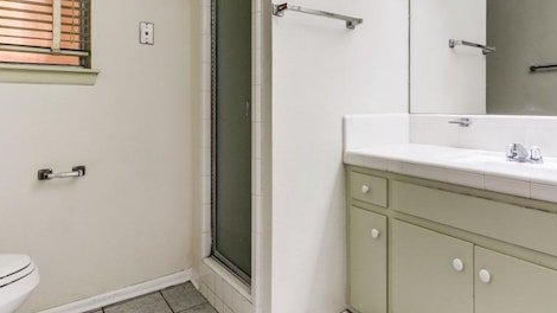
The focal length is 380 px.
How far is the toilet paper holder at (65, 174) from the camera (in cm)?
184.5
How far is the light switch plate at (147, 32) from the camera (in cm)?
212.7
